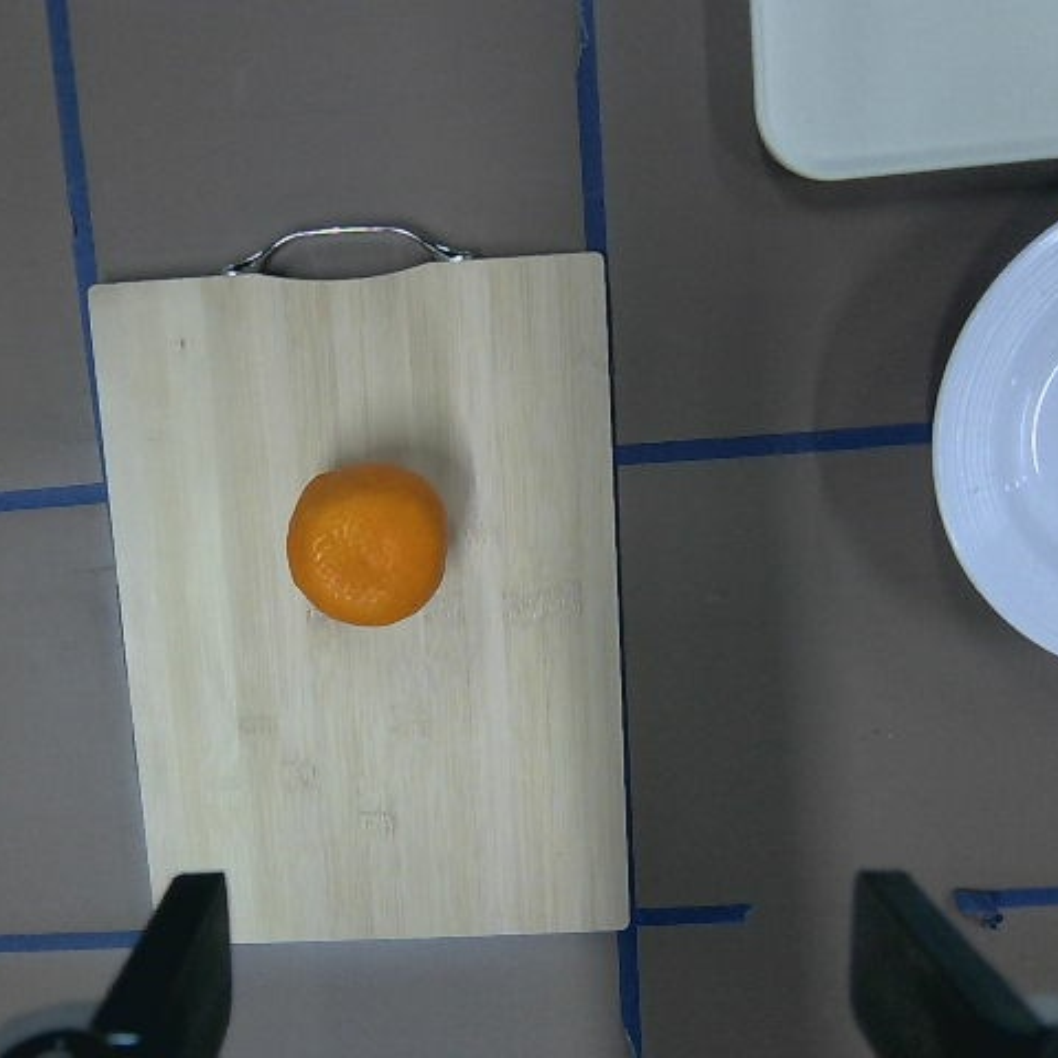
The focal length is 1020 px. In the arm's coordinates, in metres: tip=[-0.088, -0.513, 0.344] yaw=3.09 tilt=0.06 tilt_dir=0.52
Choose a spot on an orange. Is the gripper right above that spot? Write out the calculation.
Orange: at (369, 543)
Going straight down, the gripper lands at: (515, 557)
Offset right in the image ~ -0.061 m
Offset up in the image ~ 0.016 m
Image right, in the arm's axes = (cos(yaw), sin(yaw)) = (cos(3.09), sin(3.09)) = (-0.999, 0.052)
Image up, in the arm's axes = (-sin(yaw), cos(yaw)) = (-0.052, -0.999)
Move = offset right * image right + offset up * image up = -0.061 * (-0.999, 0.052) + 0.016 * (-0.052, -0.999) = (0.060, -0.019) m
Target = tip + move = (-0.088, -0.513) + (0.060, -0.019) = (-0.028, -0.532) m
Distance to move = sqrt(0.060**2 + (-0.019)**2) = 0.063 m
Lined up (within 0.02 m)? 0.063 >= 0.02, so no
